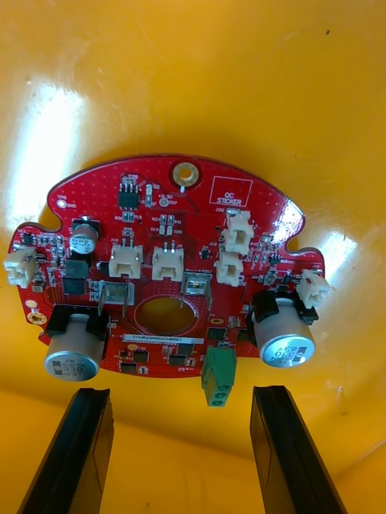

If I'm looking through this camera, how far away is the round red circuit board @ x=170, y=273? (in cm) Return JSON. {"value_cm": 8.4}
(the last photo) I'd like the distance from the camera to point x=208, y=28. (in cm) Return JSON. {"value_cm": 7.4}
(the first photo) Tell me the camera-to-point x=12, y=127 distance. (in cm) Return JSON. {"value_cm": 8.2}
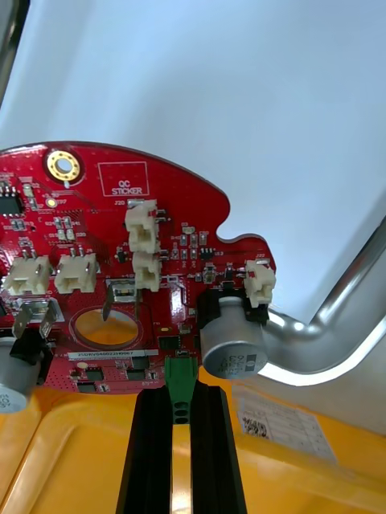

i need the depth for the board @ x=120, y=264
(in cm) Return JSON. {"value_cm": 9.2}
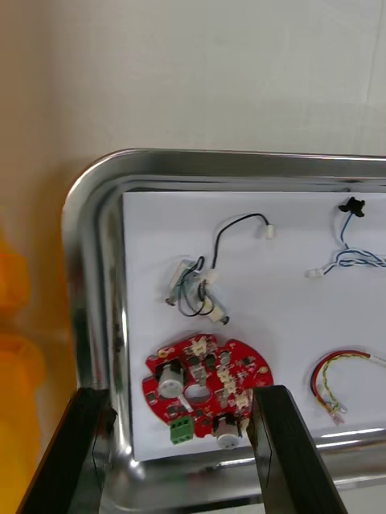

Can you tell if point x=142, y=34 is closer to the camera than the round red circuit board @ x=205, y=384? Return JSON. {"value": true}
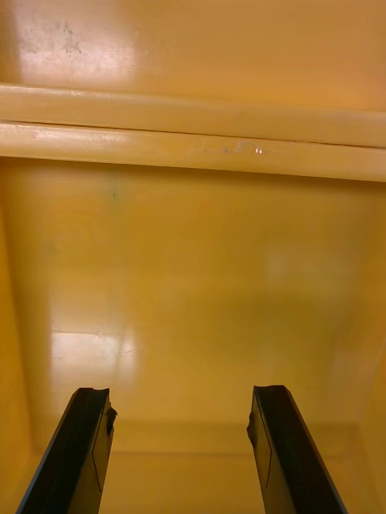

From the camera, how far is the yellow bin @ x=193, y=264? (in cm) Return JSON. {"value_cm": 23.4}
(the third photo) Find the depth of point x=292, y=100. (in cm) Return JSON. {"value_cm": 17.5}
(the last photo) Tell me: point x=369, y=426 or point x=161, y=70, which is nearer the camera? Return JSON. {"value": "point x=161, y=70"}
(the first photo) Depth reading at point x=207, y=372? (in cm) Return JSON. {"value_cm": 11.2}
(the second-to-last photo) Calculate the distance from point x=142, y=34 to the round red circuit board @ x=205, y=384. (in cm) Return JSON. {"value_cm": 21.2}
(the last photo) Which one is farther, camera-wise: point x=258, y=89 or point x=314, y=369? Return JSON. {"value": "point x=314, y=369"}
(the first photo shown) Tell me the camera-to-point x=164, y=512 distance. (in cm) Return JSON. {"value_cm": 12.6}
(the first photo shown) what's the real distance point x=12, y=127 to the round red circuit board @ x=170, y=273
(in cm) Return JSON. {"value_cm": 5.6}
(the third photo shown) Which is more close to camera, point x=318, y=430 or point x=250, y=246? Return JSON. {"value": "point x=250, y=246"}
